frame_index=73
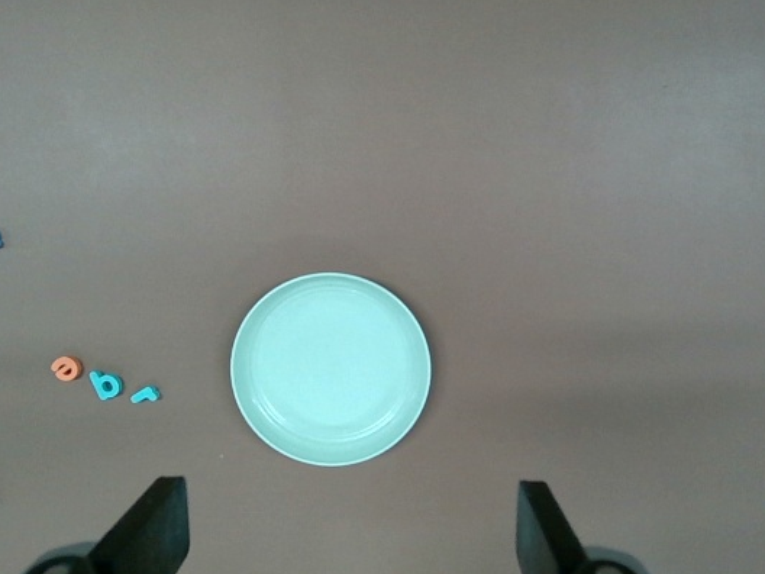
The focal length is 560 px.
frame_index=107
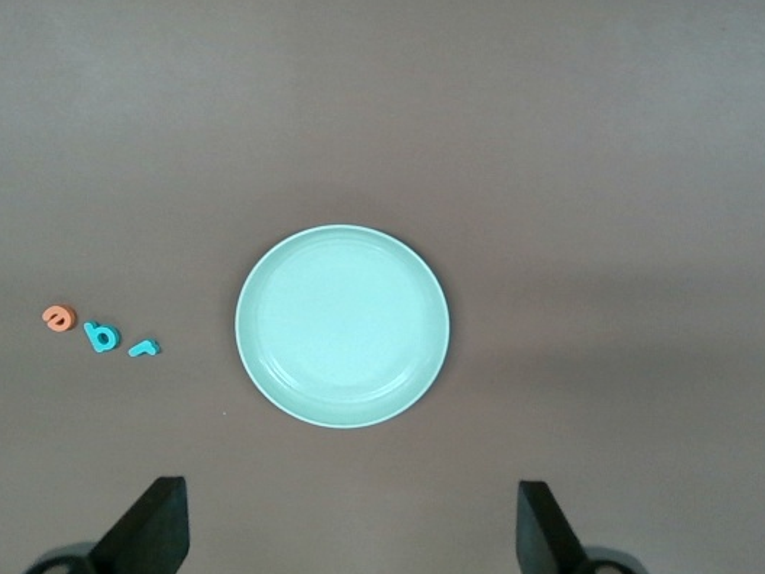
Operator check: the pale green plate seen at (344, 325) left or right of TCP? Hmm, left.
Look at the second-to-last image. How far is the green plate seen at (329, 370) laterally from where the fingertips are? Should be 5.2cm to the left.
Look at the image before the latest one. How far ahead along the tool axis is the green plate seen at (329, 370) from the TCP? About 40.6cm, forward only.
